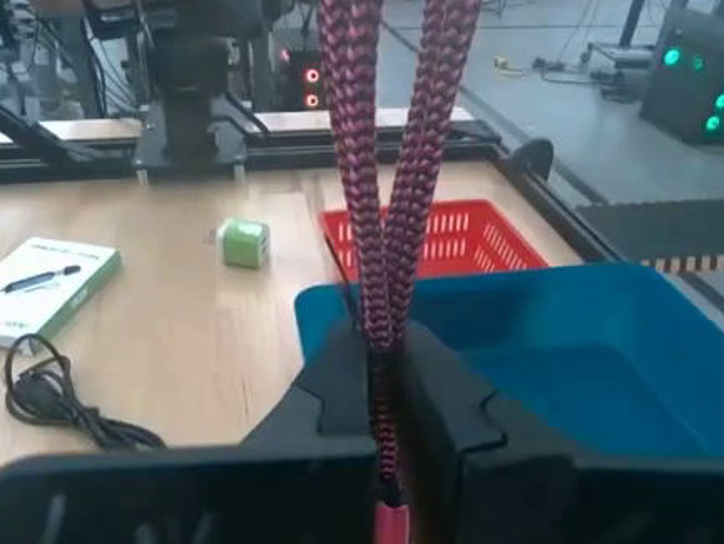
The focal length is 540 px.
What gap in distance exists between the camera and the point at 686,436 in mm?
347

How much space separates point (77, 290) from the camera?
41.2 cm

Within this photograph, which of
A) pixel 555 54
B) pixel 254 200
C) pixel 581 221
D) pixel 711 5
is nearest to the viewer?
pixel 581 221

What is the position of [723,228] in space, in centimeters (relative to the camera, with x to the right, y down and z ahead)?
(151.2, -18.3, 234.0)

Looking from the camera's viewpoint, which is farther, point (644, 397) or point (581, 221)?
point (581, 221)

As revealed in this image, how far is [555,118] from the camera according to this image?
3.469m

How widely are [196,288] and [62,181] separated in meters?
0.270

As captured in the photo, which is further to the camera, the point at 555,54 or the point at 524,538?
the point at 555,54

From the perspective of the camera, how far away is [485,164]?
26.38 inches

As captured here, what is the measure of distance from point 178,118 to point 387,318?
562 millimetres

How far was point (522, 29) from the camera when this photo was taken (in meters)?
4.363

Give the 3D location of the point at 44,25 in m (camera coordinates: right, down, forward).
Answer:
(-1.027, -0.794, 1.683)

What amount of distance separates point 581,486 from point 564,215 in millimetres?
537

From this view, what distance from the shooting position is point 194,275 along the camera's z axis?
461 mm

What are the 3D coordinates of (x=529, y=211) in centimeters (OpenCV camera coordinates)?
(17.4, -6.3, 57.8)

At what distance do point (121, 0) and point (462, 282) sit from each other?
30.1cm

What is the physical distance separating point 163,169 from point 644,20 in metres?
4.290

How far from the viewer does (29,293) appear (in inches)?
15.89

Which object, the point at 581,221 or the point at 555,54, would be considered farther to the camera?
the point at 555,54

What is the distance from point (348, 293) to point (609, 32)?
449.3 cm

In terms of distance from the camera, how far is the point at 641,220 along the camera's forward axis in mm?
2361

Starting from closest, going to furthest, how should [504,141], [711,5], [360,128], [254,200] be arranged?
[360,128], [254,200], [504,141], [711,5]

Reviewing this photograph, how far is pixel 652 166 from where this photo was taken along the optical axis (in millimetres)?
2929
